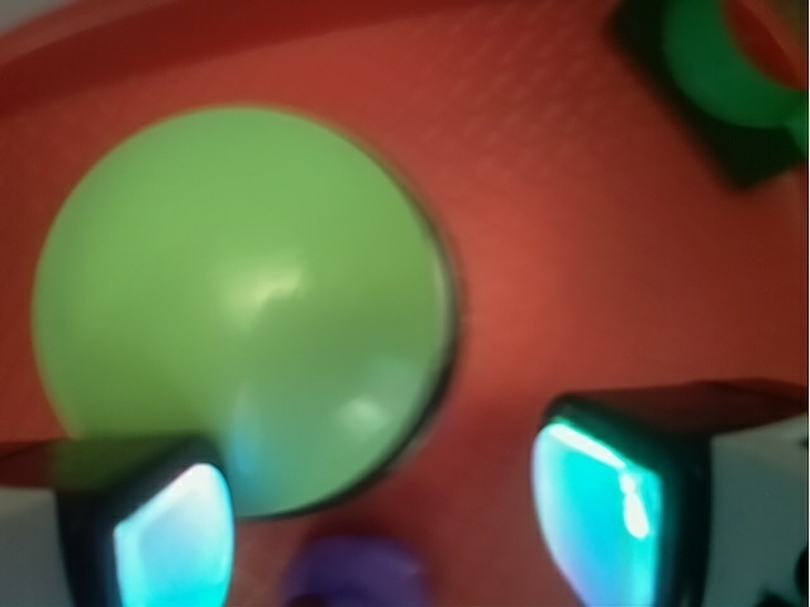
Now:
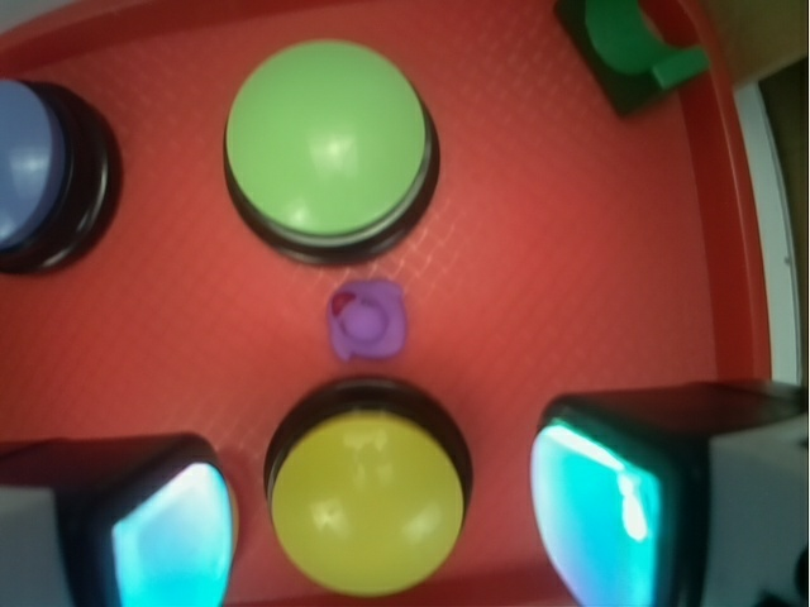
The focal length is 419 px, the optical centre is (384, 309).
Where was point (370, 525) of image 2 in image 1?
out of view
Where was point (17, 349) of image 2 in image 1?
out of view
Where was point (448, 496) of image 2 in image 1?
out of view
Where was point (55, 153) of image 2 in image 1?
out of view
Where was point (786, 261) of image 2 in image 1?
out of view
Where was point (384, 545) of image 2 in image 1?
out of view
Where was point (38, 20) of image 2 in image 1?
out of view
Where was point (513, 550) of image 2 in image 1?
out of view
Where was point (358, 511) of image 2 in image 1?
out of view
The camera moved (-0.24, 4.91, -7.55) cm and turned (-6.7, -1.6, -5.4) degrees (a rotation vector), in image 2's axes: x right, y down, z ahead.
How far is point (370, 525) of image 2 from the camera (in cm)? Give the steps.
Match in image 1: out of view, so can't triangulate
Depth by eye ≈ 14.8 cm
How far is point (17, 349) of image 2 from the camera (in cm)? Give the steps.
Match in image 1: out of view, so can't triangulate
Depth by eye ≈ 17.4 cm
